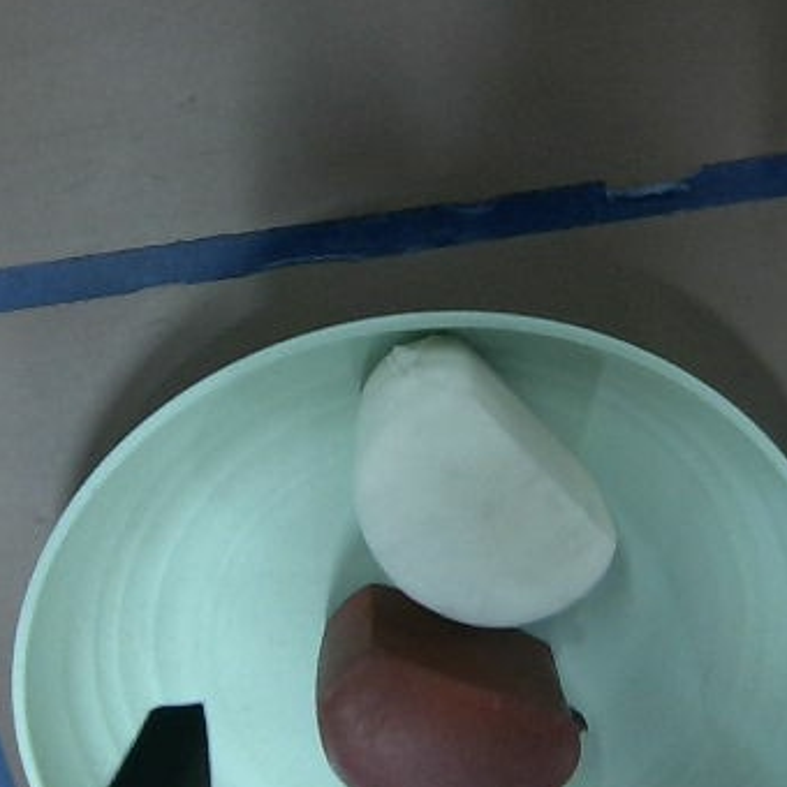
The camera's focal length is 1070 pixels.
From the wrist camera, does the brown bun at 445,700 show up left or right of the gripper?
Left.

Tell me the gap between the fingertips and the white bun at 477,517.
2.5 in.

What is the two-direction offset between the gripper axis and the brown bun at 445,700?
0.5 in left, then 1.2 in down.

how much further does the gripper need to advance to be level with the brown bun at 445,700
2.9 in.

